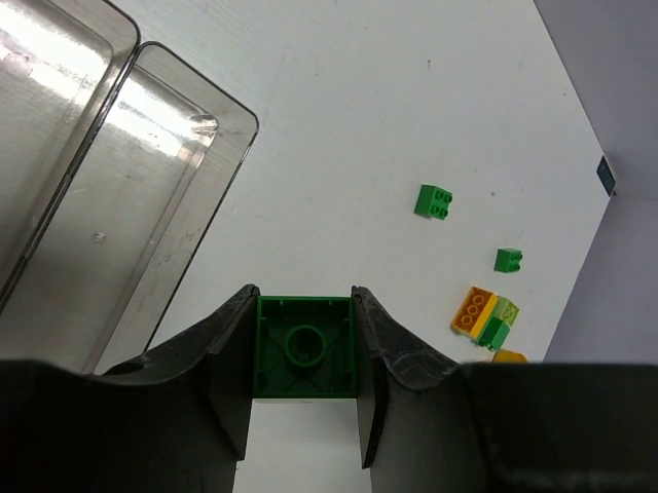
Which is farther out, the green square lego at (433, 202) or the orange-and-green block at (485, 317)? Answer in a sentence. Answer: Between the green square lego at (433, 202) and the orange-and-green block at (485, 317), the more distant from the lens is the orange-and-green block.
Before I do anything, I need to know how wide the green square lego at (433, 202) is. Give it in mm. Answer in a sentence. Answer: Measured across, the green square lego at (433, 202) comes to 35 mm.
